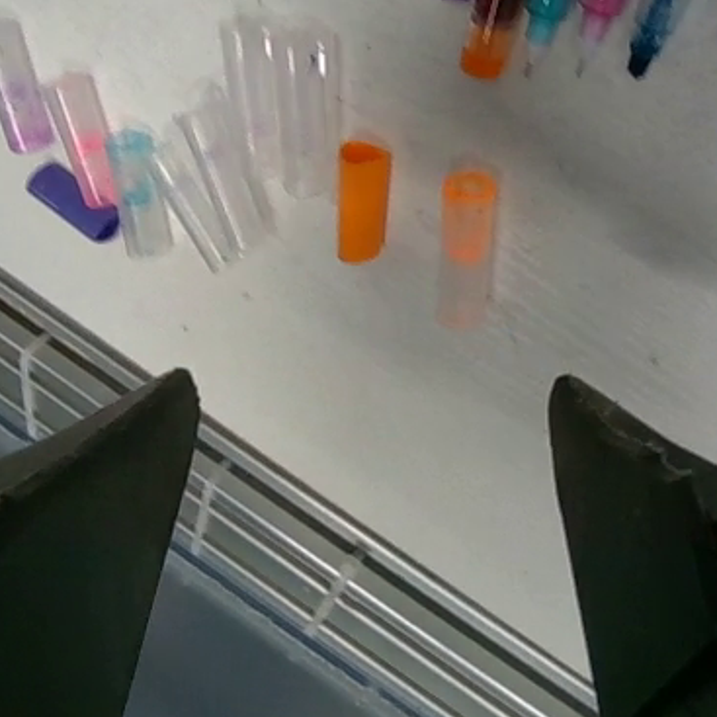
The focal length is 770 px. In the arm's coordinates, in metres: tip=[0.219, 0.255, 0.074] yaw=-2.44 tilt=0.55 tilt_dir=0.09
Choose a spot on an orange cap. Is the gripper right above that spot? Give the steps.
Orange cap: at (366, 161)
Spot straight below the gripper: (483, 260)
Error right in the image ≈ -0.030 m
Error up in the image ≈ 0.023 m
Image right, in the arm's axes = (cos(yaw), sin(yaw)) = (cos(-2.44), sin(-2.44)) = (-0.764, -0.645)
Image up, in the arm's axes = (-sin(yaw), cos(yaw)) = (0.645, -0.764)
Move = error right × image right + error up × image up = -0.030 × (-0.764, -0.645) + 0.023 × (0.645, -0.764) = (0.038, 0.002) m
New position = tip + move = (0.219, 0.255) + (0.038, 0.002) = (0.257, 0.257) m
Distance to move = √(0.038² + 0.002²) = 0.038 m
Lined up (within 0.02 m)? 0.038 ≥ 0.02, so no
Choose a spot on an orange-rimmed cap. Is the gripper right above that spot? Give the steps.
Orange-rimmed cap: at (469, 188)
Spot straight below the gripper: (483, 260)
Error right in the image ≈ -0.004 m
Error up in the image ≈ 0.019 m
Image right, in the arm's axes = (cos(yaw), sin(yaw)) = (cos(-2.44), sin(-2.44)) = (-0.764, -0.645)
Image up, in the arm's axes = (-sin(yaw), cos(yaw)) = (0.645, -0.764)
Move = error right × image right + error up × image up = -0.004 × (-0.764, -0.645) + 0.019 × (0.645, -0.764) = (0.015, -0.012) m
New position = tip + move = (0.219, 0.255) + (0.015, -0.012) = (0.234, 0.243) m
Distance to move = √(0.015² + (-0.012)²) = 0.019 m
Lined up (within 0.02 m)? 0.019 < 0.02, so yes
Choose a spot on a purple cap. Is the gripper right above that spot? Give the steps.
Purple cap: at (53, 184)
Spot straight below the gripper: (483, 260)
Error right in the image ≈ -0.146 m
Error up in the image ≈ -0.007 m, after correcting for the viewing angle (in raw pixels, the point is above the landing spot)
Image right, in the arm's axes = (cos(yaw), sin(yaw)) = (cos(-2.44), sin(-2.44)) = (-0.764, -0.645)
Image up, in the arm's axes = (-sin(yaw), cos(yaw)) = (0.645, -0.764)
Move = error right × image right + error up × image up = -0.146 × (-0.764, -0.645) + (-0.007) × (0.645, -0.764) = (0.107, 0.100) m
New position = tip + move = (0.219, 0.255) + (0.107, 0.100) = (0.326, 0.355) m
Distance to move = √(0.107² + 0.100²) = 0.146 m
Lined up (within 0.02 m)? 0.146 ≥ 0.02, so no
